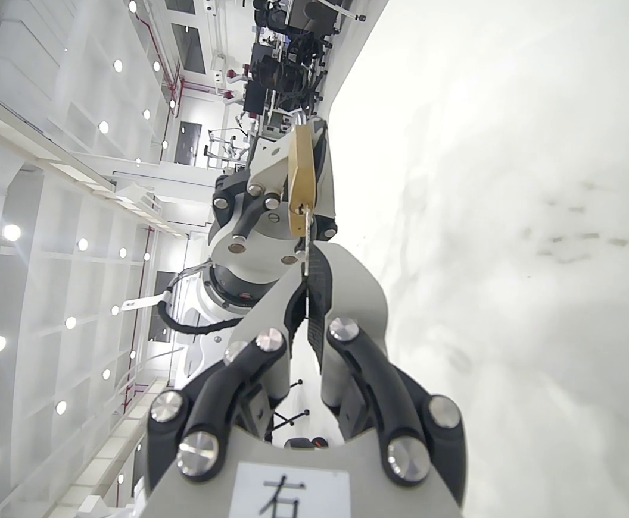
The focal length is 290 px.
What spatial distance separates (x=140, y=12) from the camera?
415.6cm

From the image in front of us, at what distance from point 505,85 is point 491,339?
17.2 cm

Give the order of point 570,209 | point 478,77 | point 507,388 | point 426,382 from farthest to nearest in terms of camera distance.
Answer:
point 426,382 → point 478,77 → point 507,388 → point 570,209

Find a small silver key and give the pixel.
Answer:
(307, 241)

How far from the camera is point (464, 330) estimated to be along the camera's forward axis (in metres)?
0.22

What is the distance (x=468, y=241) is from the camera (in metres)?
0.22

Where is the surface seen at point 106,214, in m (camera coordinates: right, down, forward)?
(-3.628, -0.800, 4.670)

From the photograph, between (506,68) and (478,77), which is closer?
(506,68)

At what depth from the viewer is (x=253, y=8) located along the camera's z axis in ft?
12.03

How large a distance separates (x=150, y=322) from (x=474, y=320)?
6917 millimetres

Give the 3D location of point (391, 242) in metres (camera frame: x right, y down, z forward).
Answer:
(0.090, -0.020, 0.334)

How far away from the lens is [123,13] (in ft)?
12.40

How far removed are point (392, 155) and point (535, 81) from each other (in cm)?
18.2

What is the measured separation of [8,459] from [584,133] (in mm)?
5423

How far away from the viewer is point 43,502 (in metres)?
3.36

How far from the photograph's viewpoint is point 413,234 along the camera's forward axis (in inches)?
11.54

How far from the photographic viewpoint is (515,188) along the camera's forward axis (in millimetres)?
185

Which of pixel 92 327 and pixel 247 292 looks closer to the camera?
pixel 247 292
